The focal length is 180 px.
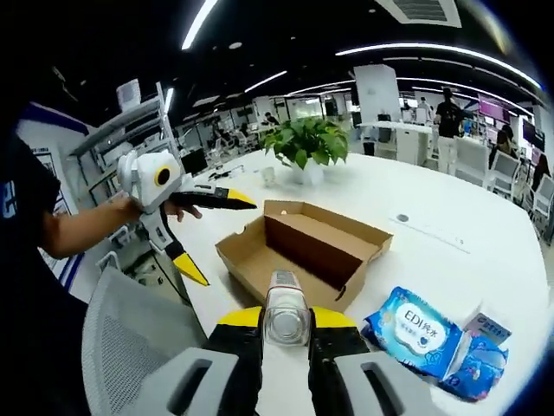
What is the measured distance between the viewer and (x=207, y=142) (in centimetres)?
530.3

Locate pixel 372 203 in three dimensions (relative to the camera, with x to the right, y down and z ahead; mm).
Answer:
(304, -68, 588)

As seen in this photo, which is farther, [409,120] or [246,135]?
[246,135]

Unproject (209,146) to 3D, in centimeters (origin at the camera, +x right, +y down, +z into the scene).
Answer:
(-253.1, -256.5, 536.6)

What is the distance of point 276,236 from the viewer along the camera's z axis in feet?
1.55

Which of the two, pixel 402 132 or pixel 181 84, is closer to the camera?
pixel 402 132

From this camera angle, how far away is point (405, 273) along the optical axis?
0.33 metres

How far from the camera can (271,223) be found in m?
0.47

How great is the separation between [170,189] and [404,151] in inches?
130.74

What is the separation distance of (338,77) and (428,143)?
12.755 ft

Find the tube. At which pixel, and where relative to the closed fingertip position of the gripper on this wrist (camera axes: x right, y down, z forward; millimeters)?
(286, 314), offset (-11, -2, -30)

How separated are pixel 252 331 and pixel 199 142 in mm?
6486

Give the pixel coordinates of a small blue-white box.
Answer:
[489,329]

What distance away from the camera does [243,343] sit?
0.206 ft

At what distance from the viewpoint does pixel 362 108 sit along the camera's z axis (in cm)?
434.2

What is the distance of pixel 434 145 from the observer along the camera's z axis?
197.2 cm

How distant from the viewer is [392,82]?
10.939ft

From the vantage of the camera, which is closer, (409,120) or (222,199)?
(222,199)

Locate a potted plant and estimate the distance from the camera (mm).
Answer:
(303, 143), 663 mm

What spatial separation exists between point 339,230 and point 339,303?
0.26m
